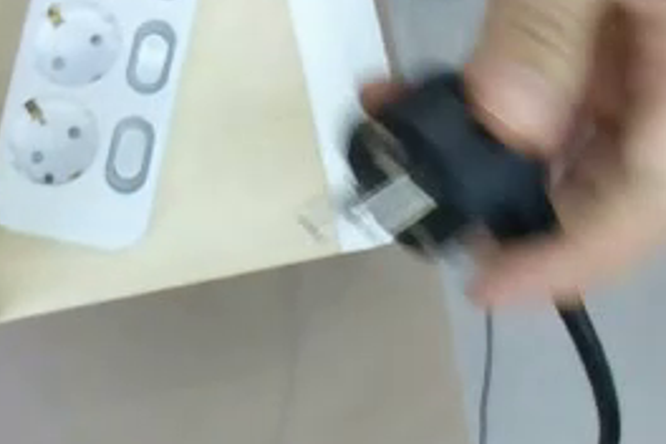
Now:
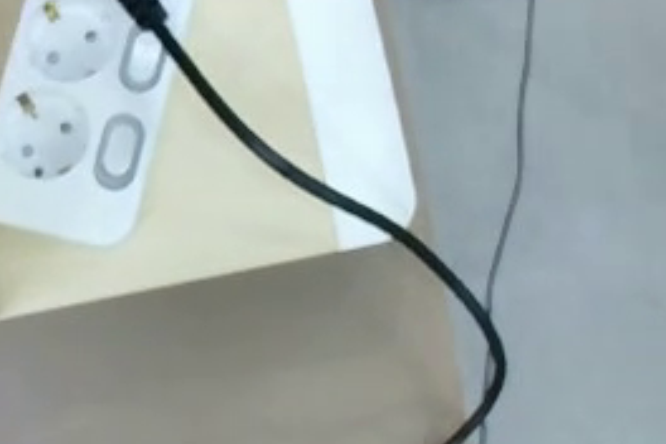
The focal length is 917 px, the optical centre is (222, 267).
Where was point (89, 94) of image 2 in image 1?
[97, 98]
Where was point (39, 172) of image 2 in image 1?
[49, 178]
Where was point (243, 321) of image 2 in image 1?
[244, 324]
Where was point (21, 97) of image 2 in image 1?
[28, 103]
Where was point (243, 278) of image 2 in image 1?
[244, 281]
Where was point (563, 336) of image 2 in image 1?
[563, 336]
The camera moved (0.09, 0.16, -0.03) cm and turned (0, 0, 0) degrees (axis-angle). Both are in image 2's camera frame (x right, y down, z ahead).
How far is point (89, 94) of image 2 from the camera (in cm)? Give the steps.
Match in image 1: (97, 98)
Lens distortion: small
Corrected for the turn = (97, 98) rotated by (0, 0, 0) degrees = (97, 98)
Parallax in x = 97 - 89 = 8 px, too small to triangulate
Depth by eye ~ 37.1 cm
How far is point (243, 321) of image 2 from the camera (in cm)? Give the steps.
Match in image 1: (244, 324)
Lens distortion: small
Corrected for the turn = (244, 324) rotated by (0, 0, 0) degrees = (244, 324)
Parallax in y = 324 - 321 = 3 px, too small to triangulate
Depth by eye ~ 46.6 cm
